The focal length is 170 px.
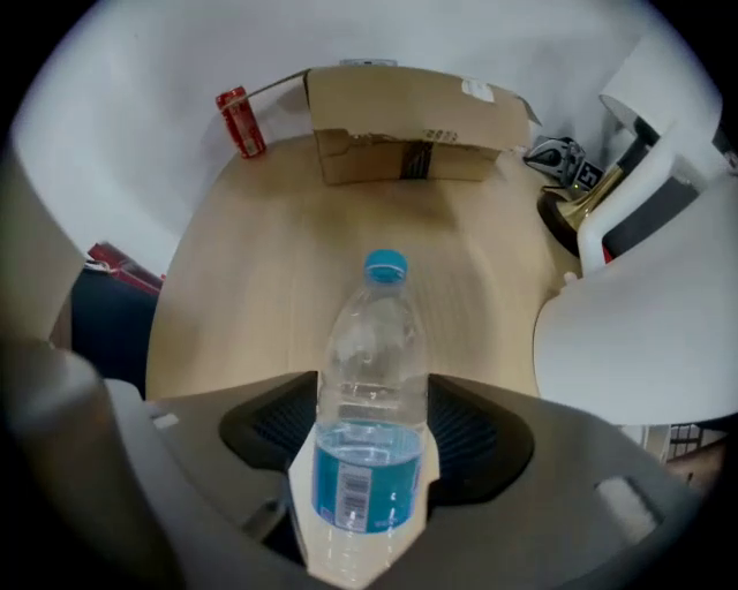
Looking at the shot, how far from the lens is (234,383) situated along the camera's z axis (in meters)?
0.14

